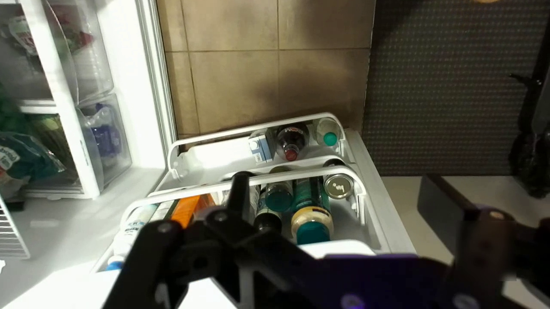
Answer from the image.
(1) Camera-to-door at (386, 214) range? I need it in meters. Reply in plain English.
Solution: By my estimate, the door at (386, 214) is 0.683 m from the camera.
(2) Which of pixel (250, 48) or pixel (404, 99) is the shorter distance from the camera? Reply in plain English.
Solution: Weighing pixel (250, 48) against pixel (404, 99) for camera distance, the nearer is pixel (250, 48).
(3) quick check: pixel (503, 13) or pixel (35, 23) closer to cam? Reply in plain English.
Solution: Between pixel (35, 23) and pixel (503, 13), the nearer to the camera turns out to be pixel (35, 23).
(4) Distance between pixel (35, 23) and the door at (386, 214) please
I need it in meters. Reply in plain English.
Solution: The distance from pixel (35, 23) to the door at (386, 214) is 0.898 m.
(5) how far away is pixel (450, 99) from the camera in this shot
I need it in meters. Reply in plain English.
Solution: Seen from the camera, pixel (450, 99) lies at a depth of 1.256 m.
(6) What's the as-the-crow-flies distance from pixel (503, 13) to pixel (238, 116)? I need it in meters. Reply in plain English.
Solution: Pixel (503, 13) and pixel (238, 116) are 1.004 m apart.
(7) what is distance of pixel (236, 82) to the camera
I need it in meters. Reply in plain English.
Solution: Pixel (236, 82) is at a depth of 1.044 m.
